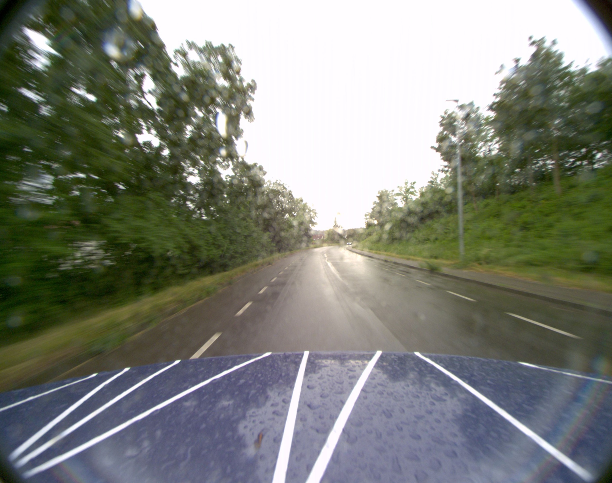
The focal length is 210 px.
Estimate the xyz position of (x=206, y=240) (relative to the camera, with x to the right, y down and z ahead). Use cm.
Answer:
(-404, -12, 858)

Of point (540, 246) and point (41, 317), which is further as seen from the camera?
point (540, 246)

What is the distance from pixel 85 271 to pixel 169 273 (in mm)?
2178

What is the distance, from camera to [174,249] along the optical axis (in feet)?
19.8

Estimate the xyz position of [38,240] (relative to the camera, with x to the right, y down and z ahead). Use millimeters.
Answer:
(-4366, -59, 3493)

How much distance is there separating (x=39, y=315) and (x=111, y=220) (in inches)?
103

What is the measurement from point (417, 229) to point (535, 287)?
58.5 ft

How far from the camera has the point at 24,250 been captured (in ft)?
10.2

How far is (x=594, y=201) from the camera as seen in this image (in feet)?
28.9

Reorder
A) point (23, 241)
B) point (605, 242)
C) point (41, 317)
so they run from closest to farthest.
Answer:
point (23, 241), point (41, 317), point (605, 242)

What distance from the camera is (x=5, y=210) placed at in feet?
10.8

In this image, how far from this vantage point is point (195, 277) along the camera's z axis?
8.37 m

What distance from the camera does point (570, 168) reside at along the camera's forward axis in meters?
17.5

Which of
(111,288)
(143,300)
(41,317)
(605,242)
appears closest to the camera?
(41,317)

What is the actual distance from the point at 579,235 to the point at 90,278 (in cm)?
1486

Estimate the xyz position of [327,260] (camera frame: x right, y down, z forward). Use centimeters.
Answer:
(176, 148, 1876)

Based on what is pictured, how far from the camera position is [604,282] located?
20.1ft

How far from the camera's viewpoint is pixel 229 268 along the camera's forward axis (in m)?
10.5

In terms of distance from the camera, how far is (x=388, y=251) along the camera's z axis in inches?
968

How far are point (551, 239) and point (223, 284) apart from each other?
13419 millimetres

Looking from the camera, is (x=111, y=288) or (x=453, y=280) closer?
(x=111, y=288)

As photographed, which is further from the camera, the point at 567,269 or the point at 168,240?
the point at 567,269

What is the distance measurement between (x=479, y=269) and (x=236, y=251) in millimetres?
11422
